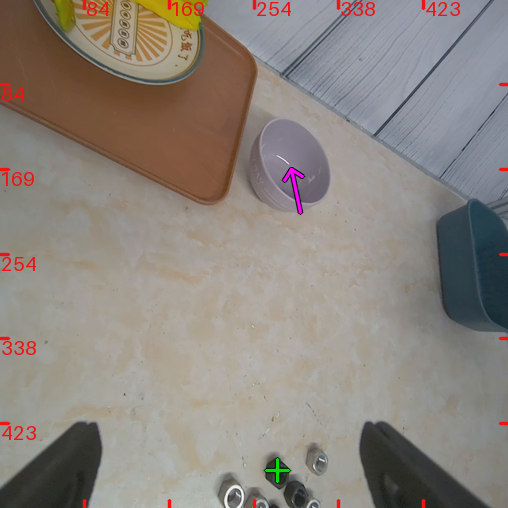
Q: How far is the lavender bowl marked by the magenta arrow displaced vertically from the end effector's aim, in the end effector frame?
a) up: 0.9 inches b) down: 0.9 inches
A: a
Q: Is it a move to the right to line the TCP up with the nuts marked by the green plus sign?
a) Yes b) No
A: a
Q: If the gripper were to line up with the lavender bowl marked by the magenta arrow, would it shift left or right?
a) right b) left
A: a
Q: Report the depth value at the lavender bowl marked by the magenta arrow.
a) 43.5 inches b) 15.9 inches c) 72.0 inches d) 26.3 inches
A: b
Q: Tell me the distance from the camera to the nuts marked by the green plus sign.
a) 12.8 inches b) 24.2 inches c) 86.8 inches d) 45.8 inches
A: a
